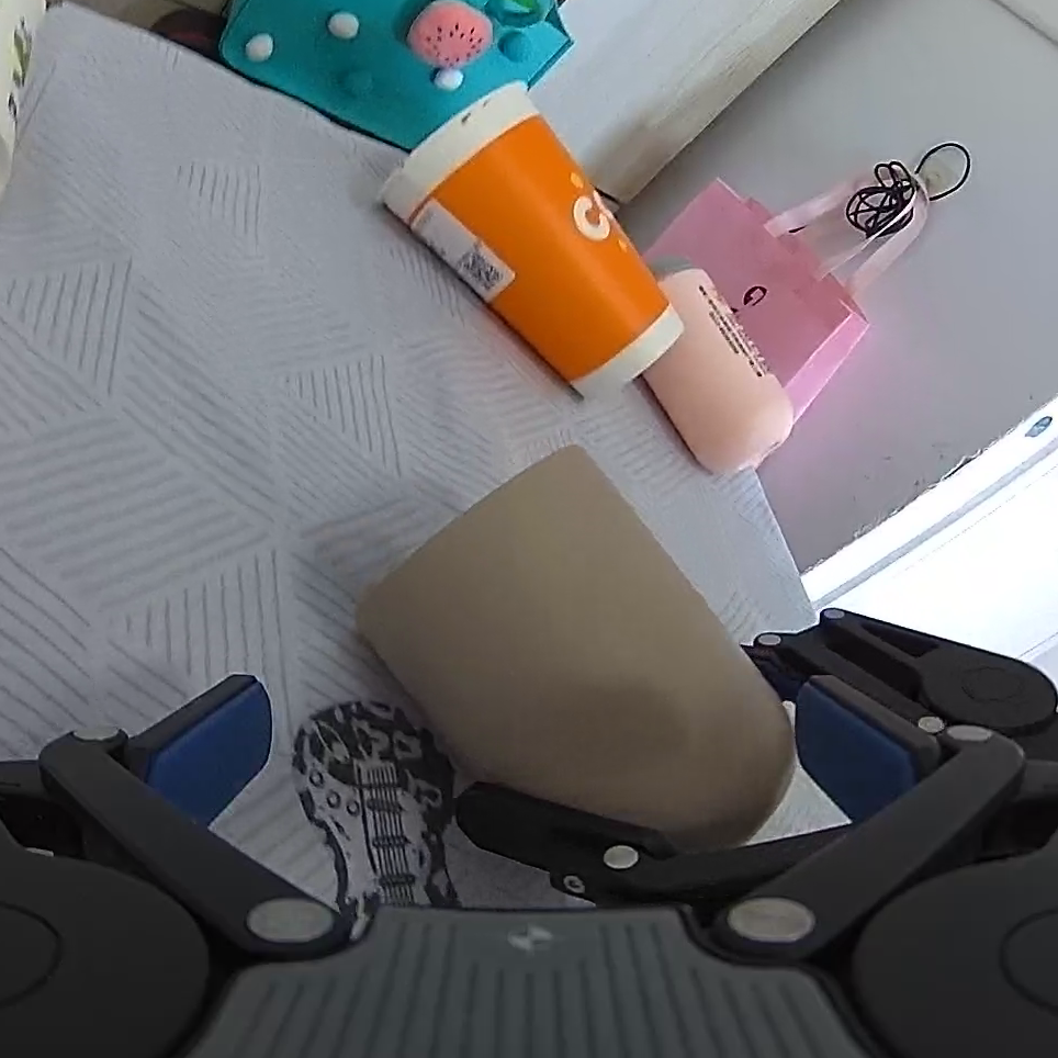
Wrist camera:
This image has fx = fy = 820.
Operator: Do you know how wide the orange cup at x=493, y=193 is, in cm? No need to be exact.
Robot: Around 7 cm across.
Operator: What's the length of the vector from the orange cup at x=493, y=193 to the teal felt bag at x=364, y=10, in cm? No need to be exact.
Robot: Approximately 44 cm.
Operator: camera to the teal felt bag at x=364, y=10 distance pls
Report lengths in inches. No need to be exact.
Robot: Maybe 24 in.
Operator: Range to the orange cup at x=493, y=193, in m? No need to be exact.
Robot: Roughly 0.32 m.
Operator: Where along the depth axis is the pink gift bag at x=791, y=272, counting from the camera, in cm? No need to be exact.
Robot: Maybe 90 cm.
